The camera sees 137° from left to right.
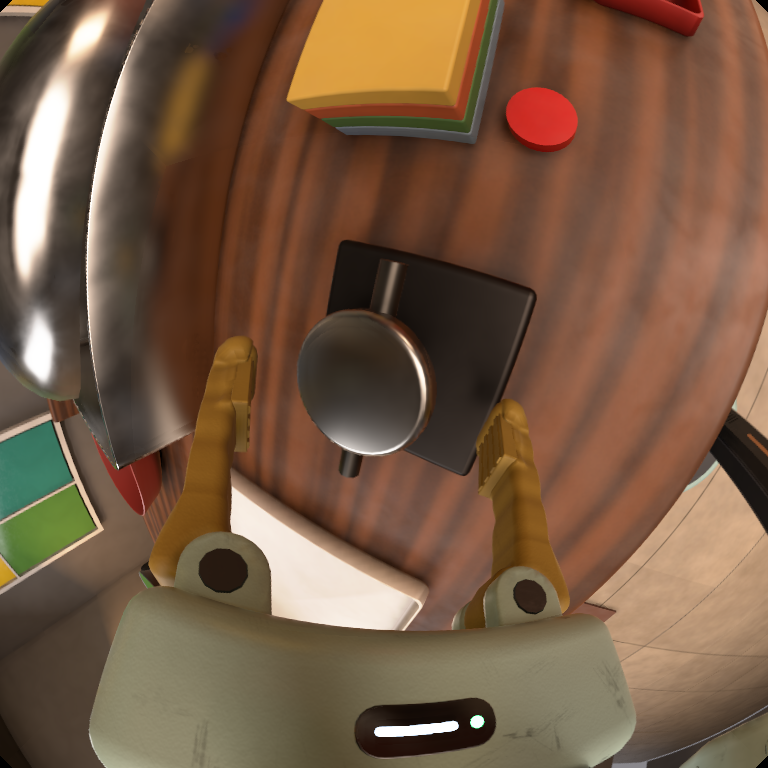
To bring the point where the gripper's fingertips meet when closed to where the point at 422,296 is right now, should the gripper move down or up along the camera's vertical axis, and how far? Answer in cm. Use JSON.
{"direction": "up", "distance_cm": 5.2}

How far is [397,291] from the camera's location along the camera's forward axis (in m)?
0.127

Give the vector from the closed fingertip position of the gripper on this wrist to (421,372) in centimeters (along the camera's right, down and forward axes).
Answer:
(1.8, -1.0, -1.4)

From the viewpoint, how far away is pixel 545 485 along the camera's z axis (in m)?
0.188

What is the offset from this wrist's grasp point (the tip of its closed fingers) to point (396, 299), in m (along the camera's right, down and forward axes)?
(0.009, -0.040, -0.007)

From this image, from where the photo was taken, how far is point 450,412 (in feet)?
0.596

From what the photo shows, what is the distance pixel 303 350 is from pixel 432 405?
63 millimetres

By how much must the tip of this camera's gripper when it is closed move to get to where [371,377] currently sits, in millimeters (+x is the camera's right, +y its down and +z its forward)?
(-2, -8, -4)

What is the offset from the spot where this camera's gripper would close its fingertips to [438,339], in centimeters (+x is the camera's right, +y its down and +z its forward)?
(3.3, -2.9, 3.7)

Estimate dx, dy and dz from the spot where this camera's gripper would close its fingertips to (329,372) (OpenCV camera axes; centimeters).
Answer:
(-2.1, -1.0, 0.5)

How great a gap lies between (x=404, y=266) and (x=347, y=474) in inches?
4.21

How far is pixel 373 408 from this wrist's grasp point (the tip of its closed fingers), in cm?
0.5

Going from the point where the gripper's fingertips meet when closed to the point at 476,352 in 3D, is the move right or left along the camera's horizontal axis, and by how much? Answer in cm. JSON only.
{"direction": "right", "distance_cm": 5.2}

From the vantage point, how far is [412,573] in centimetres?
26.6

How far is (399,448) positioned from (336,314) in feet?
0.206

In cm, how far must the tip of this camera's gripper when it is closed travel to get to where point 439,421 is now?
6.5

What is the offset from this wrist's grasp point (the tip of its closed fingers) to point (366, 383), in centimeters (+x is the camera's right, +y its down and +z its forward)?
(-0.4, -0.5, -0.2)

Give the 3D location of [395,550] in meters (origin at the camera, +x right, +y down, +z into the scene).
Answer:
(0.010, 0.151, 0.265)

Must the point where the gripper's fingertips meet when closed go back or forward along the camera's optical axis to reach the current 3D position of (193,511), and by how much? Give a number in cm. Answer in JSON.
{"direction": "back", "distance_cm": 7.9}

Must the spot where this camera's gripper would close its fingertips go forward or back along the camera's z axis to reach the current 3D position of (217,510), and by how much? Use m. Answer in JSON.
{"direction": "back", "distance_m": 0.076}
